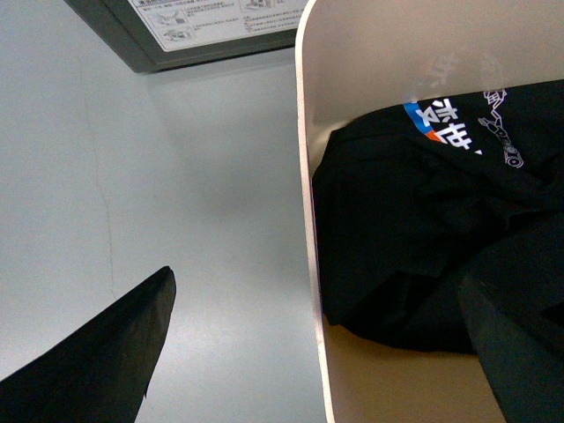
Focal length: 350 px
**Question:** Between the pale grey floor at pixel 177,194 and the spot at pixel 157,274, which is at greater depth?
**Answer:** The pale grey floor at pixel 177,194

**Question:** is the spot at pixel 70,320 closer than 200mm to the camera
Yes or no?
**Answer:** No

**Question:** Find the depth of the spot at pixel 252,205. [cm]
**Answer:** 35.3cm

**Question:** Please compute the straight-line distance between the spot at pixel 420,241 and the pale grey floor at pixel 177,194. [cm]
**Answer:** 23.9cm

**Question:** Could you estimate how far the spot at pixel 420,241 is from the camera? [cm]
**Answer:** 31.1cm

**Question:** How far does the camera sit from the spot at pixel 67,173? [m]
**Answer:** 0.368m

